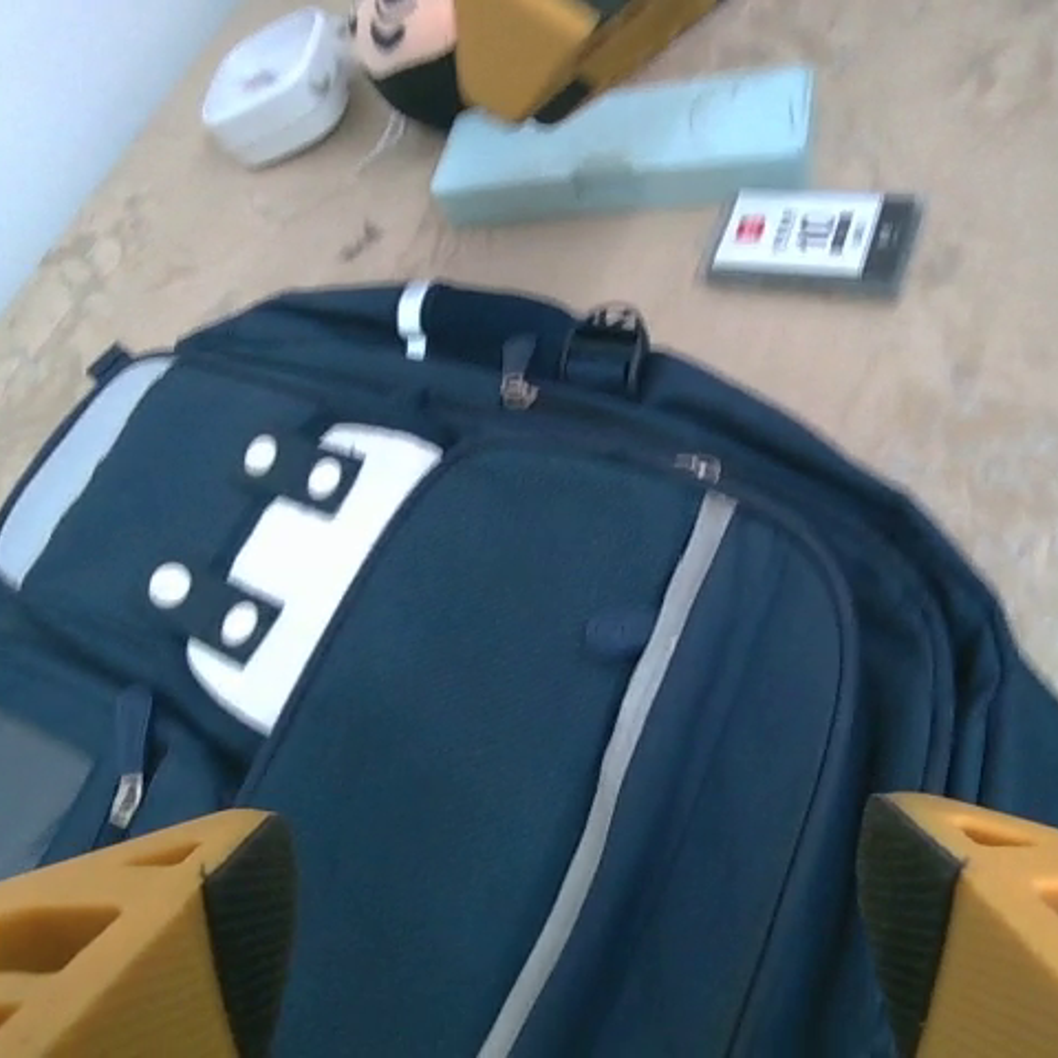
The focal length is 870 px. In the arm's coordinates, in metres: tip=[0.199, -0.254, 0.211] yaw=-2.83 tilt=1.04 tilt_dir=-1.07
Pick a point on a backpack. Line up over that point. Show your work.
Backpack: at (530, 730)
Spot straight below the gripper: (744, 959)
Error right in the image ≈ -0.053 m
Error up in the image ≈ 0.057 m
Image right, in the arm's axes = (cos(yaw), sin(yaw)) = (cos(-2.83), sin(-2.83)) = (-0.952, -0.307)
Image up, in the arm's axes = (-sin(yaw), cos(yaw)) = (0.307, -0.952)
Move = error right * image right + error up * image up = -0.053 * (-0.952, -0.307) + 0.057 * (0.307, -0.952) = (0.068, -0.038) m
Target = tip + move = (0.199, -0.254) + (0.068, -0.038) = (0.267, -0.292) m
Distance to move = sqrt(0.068^2 + (-0.038)^2) = 0.078 m
Lined up to begin with (within 0.02 m)? 0.078 >= 0.02, so no
